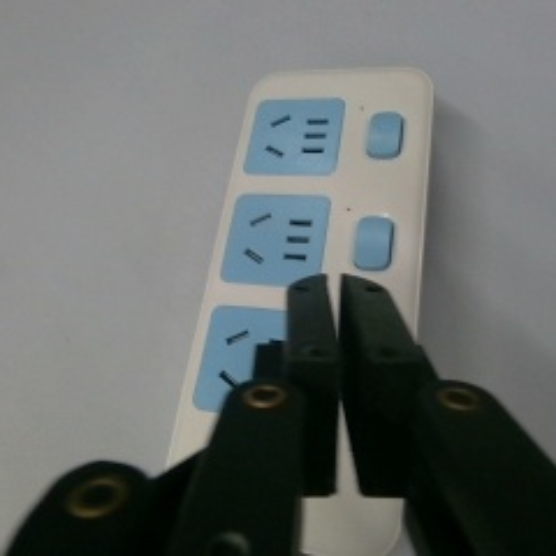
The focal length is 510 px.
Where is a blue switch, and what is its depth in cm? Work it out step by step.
Position in the image: (376, 228)
Edges: (355, 243), (392, 243)
Size in the image = 392 - 355 = 37 px
Real size ≈ 1.2 cm
Depth = focal length * real size / size in the image = 510 * 1.2 / 37 = 16.5 cm
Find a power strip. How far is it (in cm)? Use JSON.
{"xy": [325, 202], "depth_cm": 17.2}
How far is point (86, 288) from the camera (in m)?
0.217
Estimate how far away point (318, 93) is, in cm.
19.1
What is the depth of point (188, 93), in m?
0.246
